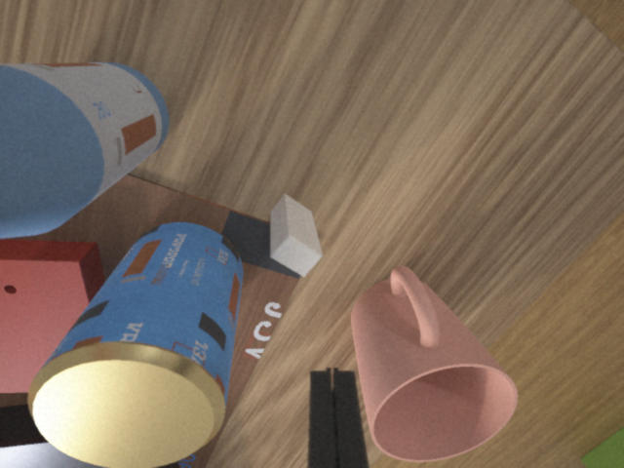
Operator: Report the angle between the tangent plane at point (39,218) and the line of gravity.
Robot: 23 deg
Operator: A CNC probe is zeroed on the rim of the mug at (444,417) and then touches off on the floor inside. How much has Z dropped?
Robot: 87 mm
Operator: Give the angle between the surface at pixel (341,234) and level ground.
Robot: 0 deg
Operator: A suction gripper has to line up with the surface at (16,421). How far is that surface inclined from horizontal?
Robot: 90 deg
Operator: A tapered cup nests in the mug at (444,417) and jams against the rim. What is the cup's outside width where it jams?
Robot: 82 mm
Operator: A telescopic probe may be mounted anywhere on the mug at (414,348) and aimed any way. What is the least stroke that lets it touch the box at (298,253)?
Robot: 56 mm
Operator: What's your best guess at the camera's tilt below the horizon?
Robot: 62 deg
